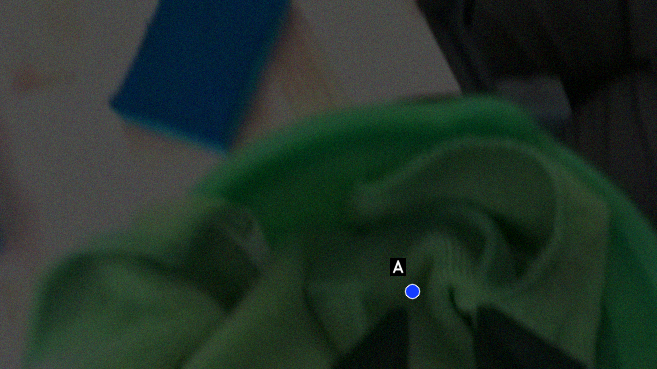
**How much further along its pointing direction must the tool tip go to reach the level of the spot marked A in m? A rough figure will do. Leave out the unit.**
0.04

